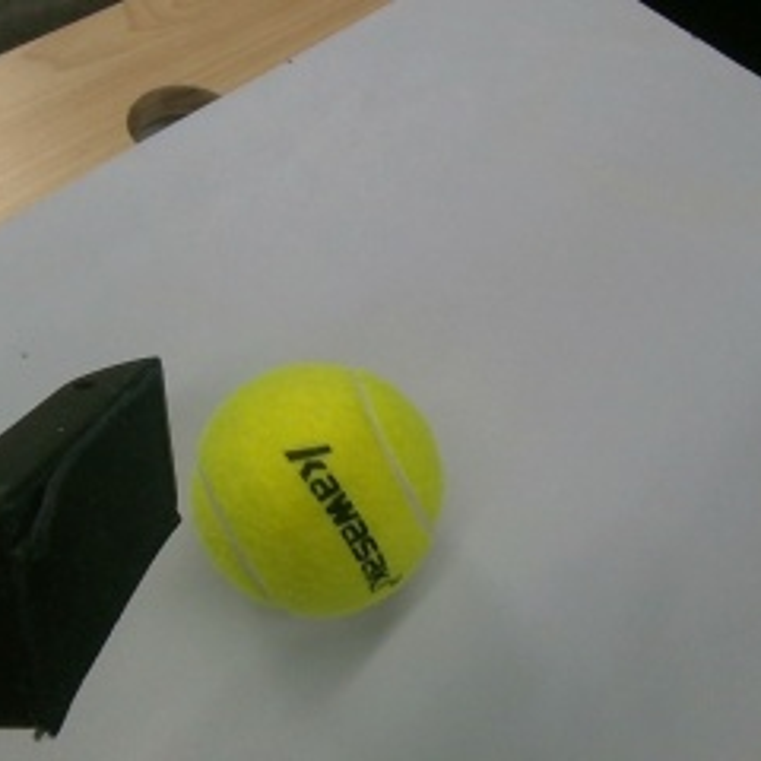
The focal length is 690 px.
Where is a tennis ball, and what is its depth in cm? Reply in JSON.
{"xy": [315, 474], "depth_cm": 15.6}
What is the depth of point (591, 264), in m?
0.29
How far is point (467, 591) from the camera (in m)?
0.21
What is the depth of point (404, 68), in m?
0.33
